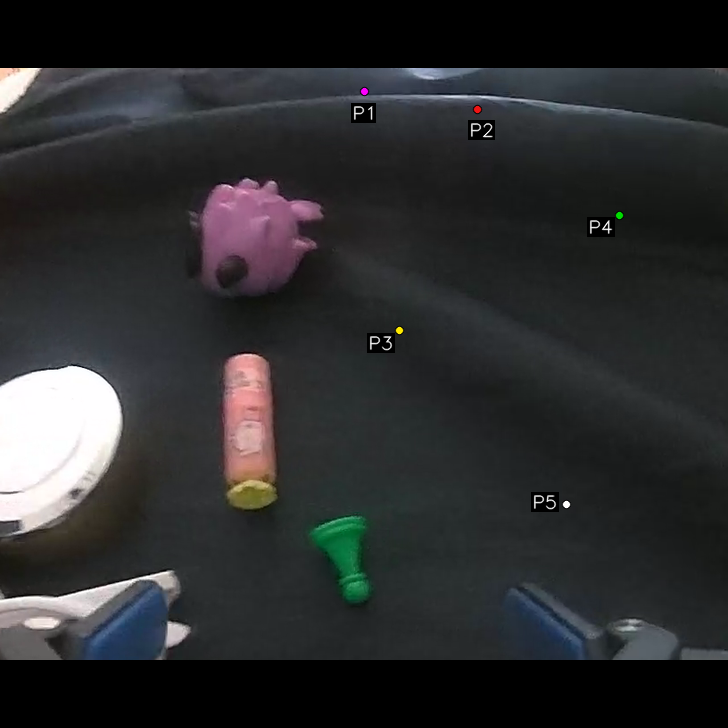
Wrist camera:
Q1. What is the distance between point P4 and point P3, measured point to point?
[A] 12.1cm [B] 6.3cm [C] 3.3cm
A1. A

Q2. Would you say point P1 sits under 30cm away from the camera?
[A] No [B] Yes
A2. A

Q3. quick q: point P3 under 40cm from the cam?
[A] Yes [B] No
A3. A

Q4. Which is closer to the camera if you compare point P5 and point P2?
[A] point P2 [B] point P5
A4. B

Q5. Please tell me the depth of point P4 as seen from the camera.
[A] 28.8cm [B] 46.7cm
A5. A

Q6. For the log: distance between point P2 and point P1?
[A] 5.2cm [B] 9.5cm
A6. B

